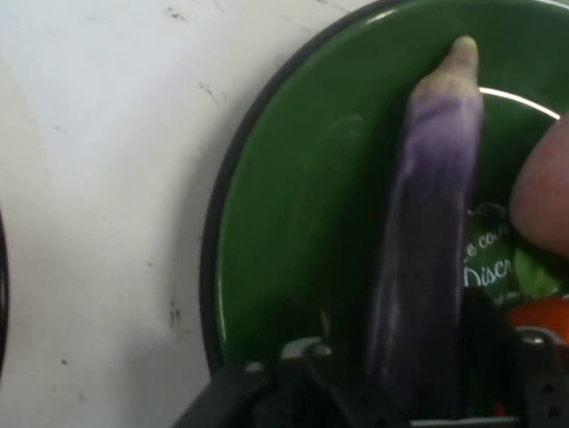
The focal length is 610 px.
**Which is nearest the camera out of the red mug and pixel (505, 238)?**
I don't see any red mug in this image.

